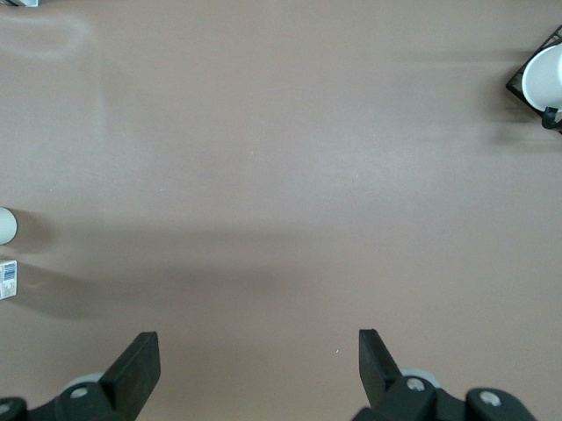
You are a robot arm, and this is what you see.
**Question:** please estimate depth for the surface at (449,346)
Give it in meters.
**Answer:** Its depth is about 0.601 meters.

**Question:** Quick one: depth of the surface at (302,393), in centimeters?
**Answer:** Maybe 63.6 centimeters.

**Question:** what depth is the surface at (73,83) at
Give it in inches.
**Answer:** I'd say 25.3 inches.

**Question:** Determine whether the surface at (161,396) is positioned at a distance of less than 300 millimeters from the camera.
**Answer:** Nope

